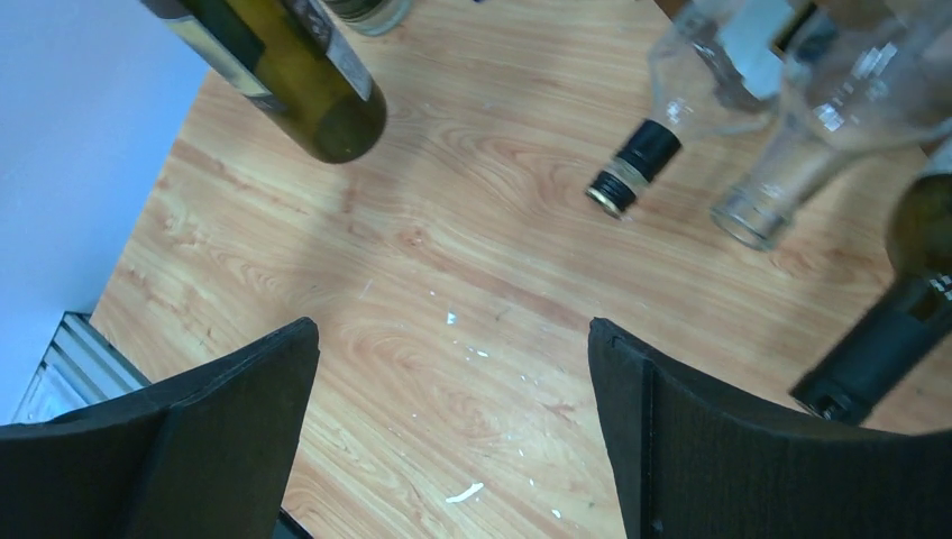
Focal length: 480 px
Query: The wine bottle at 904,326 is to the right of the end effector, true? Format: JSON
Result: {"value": true}
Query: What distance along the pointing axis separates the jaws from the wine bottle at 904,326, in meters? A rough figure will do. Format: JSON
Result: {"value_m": 0.04}
